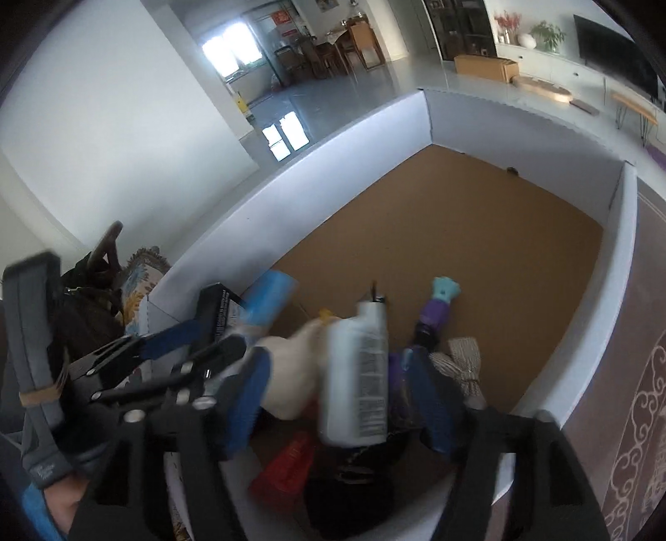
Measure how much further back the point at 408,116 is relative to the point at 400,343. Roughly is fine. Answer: That's about 0.09 m.
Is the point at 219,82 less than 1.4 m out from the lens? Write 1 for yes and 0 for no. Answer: 0
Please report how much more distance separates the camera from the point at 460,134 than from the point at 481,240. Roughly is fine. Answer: Depth difference is 0.07 m.
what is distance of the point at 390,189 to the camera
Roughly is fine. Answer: About 0.31 m.
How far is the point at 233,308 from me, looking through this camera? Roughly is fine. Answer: Somewhere near 0.25 m.
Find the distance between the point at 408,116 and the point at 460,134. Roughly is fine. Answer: Close to 0.08 m.
